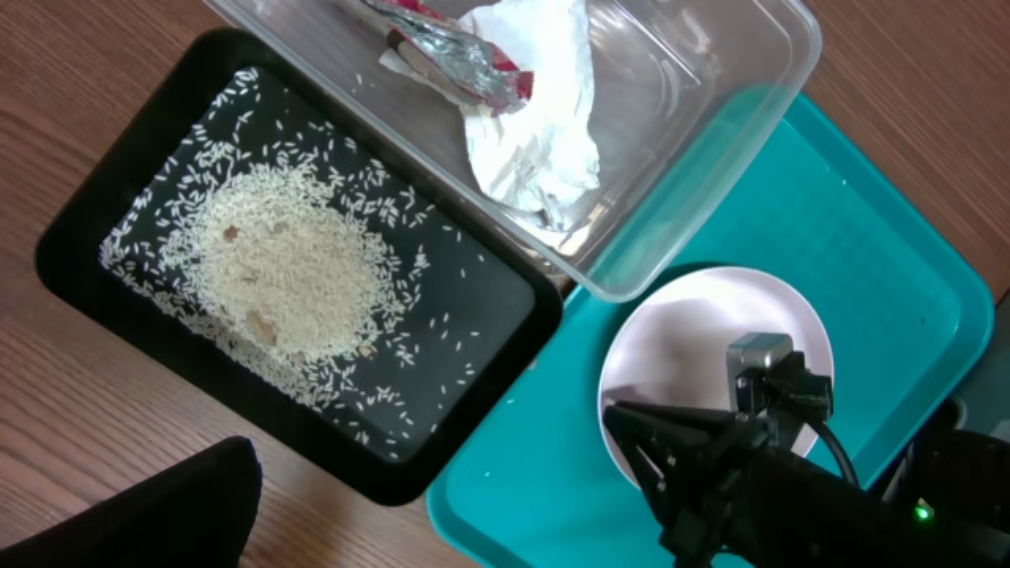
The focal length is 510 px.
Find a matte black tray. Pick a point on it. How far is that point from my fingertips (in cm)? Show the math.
Where the fingertips would meet: at (502, 467), depth ≈ 9.5 cm
Matte black tray: at (499, 300), depth ≈ 36.6 cm
Forward = object depth - fingertip depth = 36.6 - 9.5 = 27.1 cm
Right of the fingertips ≈ -0.5 cm
Down from the fingertips ≈ -2.3 cm
Straight-line distance = √(forward² + right² + down²) = √(27.1² + (-0.5)² + (-2.3)²) = 27.2 cm
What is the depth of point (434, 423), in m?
0.373
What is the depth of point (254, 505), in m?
0.095
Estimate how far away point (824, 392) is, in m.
0.260
